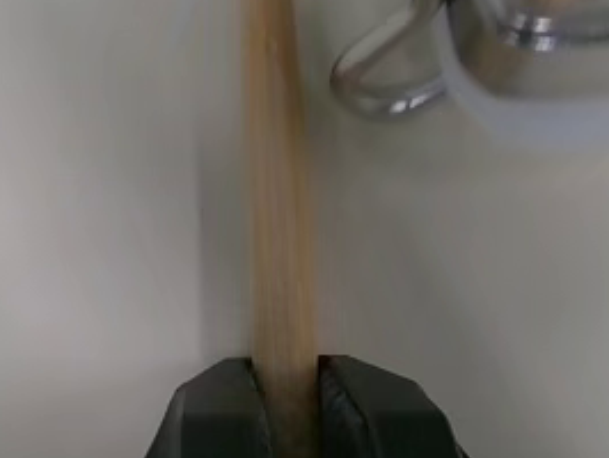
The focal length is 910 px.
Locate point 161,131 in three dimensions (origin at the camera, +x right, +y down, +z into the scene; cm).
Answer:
(-1.8, -1.2, 11.6)

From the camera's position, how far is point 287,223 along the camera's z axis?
4.18 inches

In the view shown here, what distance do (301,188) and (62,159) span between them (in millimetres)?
31

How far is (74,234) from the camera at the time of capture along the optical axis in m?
0.110

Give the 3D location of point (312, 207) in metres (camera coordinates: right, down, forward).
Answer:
(0.001, -0.003, 0.110)

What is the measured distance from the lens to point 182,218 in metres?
0.110

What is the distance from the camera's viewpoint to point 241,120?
116mm

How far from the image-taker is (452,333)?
0.104 meters

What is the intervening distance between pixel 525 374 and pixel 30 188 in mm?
64

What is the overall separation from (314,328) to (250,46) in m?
0.038

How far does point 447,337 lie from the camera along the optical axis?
0.340 feet

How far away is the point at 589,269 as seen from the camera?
10.8 cm

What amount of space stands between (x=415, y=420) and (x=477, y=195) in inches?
1.62

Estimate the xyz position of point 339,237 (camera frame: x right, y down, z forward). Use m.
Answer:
(0.004, 0.001, 0.108)

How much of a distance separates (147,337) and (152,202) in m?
0.018

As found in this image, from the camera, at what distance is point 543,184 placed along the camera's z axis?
4.36 inches

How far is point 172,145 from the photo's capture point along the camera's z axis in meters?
0.115
